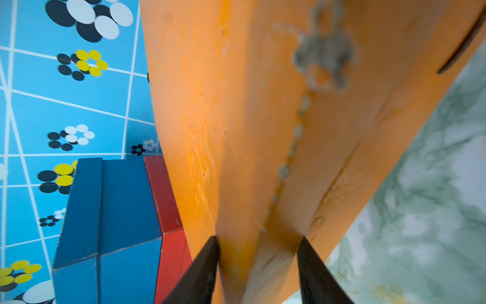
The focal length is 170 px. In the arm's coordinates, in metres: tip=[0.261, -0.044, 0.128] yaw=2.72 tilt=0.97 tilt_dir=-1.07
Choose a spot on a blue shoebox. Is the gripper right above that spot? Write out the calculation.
Blue shoebox: at (126, 210)
Spot straight below the gripper: (253, 245)
Error right in the picture ≈ -0.297 m
Error up in the picture ≈ -0.039 m (measured parallel to the ground, though from here the point appears above the landing spot)
Picture right, in the arm's axes = (cos(yaw), sin(yaw)) = (cos(2.72), sin(2.72)) = (-0.912, 0.409)
Picture up, in the arm's axes = (-sin(yaw), cos(yaw)) = (-0.409, -0.912)
Move = error right · picture right + error up · picture up = -0.297 · (-0.912, 0.409) + (-0.039) · (-0.409, -0.912) = (0.287, -0.086) m
Goal = tip + move = (0.261, -0.044) + (0.287, -0.086) = (0.548, -0.130) m
Distance to move = √(0.287² + (-0.086)²) = 0.300 m
Lined up (within 0.02 m)? 0.300 ≥ 0.02, so no
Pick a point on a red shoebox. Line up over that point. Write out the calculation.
Red shoebox: at (168, 200)
Spot straight below the gripper: (253, 245)
Error right in the picture ≈ -0.291 m
Error up in the picture ≈ -0.031 m (measured parallel to the ground, though from here the point appears above the landing spot)
Picture right, in the arm's axes = (cos(yaw), sin(yaw)) = (cos(2.72), sin(2.72)) = (-0.912, 0.409)
Picture up, in the arm's axes = (-sin(yaw), cos(yaw)) = (-0.409, -0.912)
Move = error right · picture right + error up · picture up = -0.291 · (-0.912, 0.409) + (-0.031) · (-0.409, -0.912) = (0.278, -0.091) m
Goal = tip + move = (0.261, -0.044) + (0.278, -0.091) = (0.539, -0.135) m
Distance to move = √(0.278² + (-0.091)²) = 0.293 m
Lined up before the move (within 0.02 m)? 0.293 ≥ 0.02, so no
